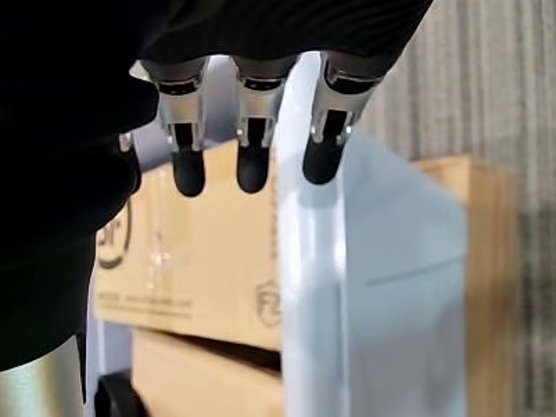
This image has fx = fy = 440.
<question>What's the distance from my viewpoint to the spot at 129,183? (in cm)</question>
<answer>I'd say 6.4 cm.</answer>
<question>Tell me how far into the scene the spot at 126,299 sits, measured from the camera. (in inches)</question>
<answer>14.7 in or so.</answer>
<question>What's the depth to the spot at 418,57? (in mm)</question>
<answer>About 666 mm.</answer>
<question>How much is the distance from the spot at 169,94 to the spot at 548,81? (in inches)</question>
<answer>approx 22.3 in</answer>
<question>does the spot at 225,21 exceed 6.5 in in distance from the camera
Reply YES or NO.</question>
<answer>NO.</answer>
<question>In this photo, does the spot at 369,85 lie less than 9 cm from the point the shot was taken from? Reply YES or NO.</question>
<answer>NO.</answer>
